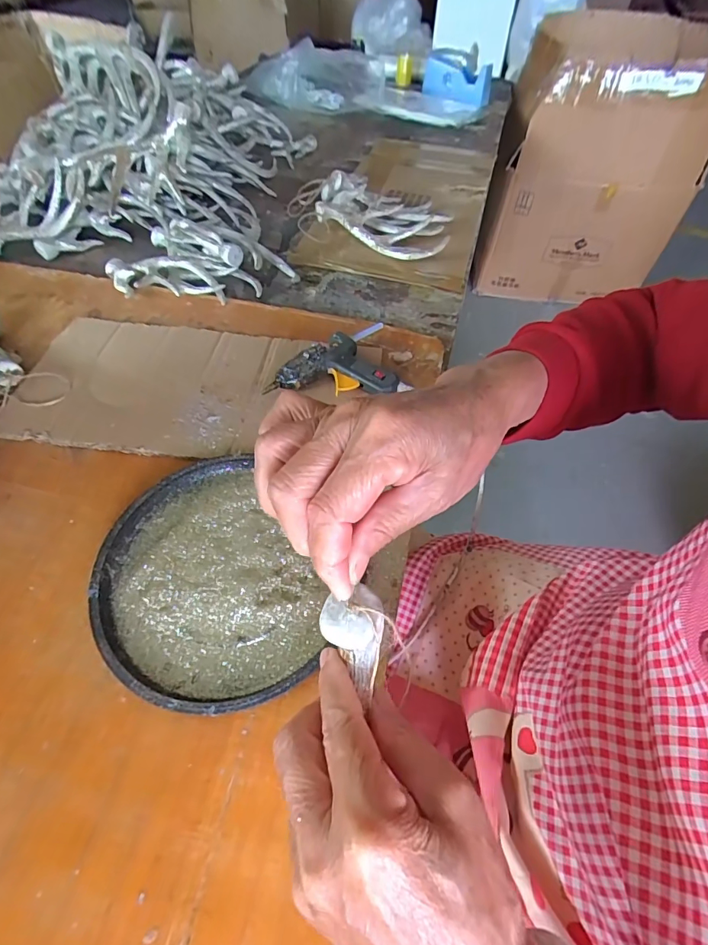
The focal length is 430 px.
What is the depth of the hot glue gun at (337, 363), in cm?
51.9
